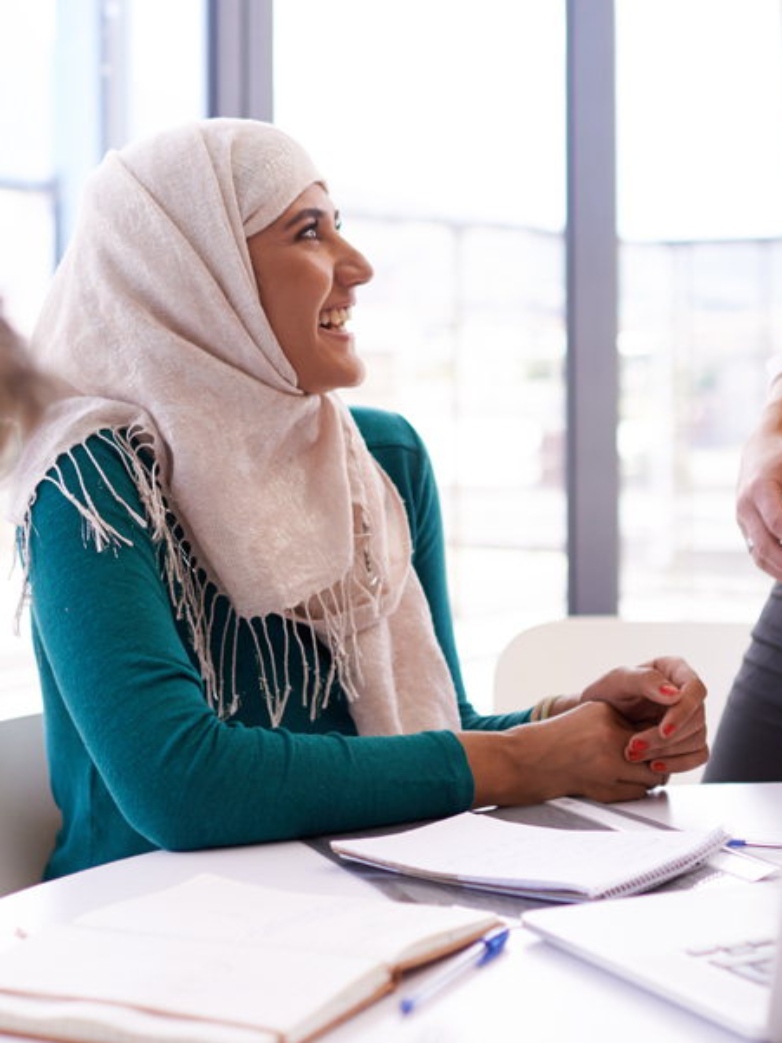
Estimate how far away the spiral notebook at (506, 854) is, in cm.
115.2
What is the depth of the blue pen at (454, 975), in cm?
93.3
